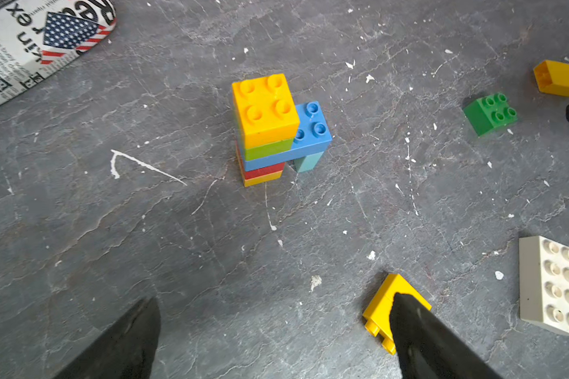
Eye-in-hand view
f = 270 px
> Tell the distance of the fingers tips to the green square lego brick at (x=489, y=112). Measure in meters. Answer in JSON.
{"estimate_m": 0.288}
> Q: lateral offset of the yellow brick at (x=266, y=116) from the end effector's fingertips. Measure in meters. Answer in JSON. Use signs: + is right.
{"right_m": -0.005}
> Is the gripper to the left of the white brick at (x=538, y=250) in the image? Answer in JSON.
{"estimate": true}
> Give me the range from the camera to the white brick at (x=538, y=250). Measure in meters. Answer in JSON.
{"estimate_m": 0.224}
